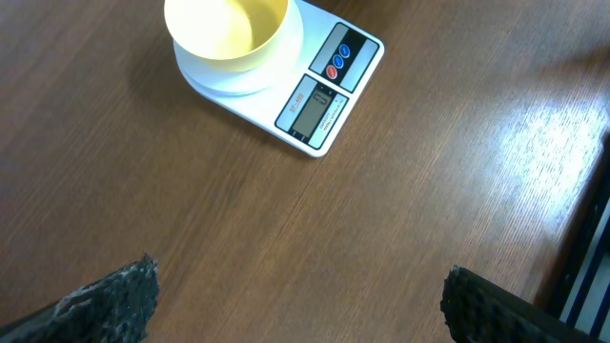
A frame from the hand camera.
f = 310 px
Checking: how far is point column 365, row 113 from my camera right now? 345 mm
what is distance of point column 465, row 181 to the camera 324 mm
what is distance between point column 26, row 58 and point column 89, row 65 85 mm
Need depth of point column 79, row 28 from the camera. 393 mm
